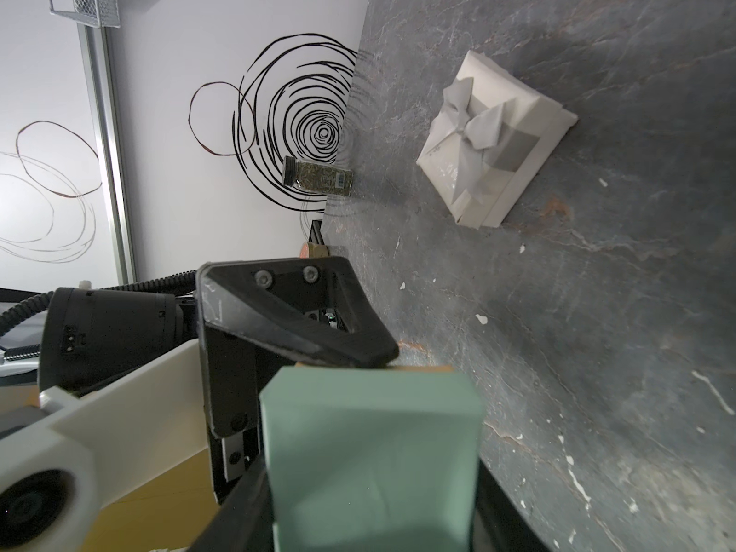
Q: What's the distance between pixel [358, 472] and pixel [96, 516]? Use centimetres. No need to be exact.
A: 11 cm
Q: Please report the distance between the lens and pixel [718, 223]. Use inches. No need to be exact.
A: 5 in
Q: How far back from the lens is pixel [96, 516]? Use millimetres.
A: 112 mm
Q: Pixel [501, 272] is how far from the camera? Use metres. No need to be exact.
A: 0.21 m
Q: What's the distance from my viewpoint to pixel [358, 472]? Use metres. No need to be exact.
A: 0.07 m
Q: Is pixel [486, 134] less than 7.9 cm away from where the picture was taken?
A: nope
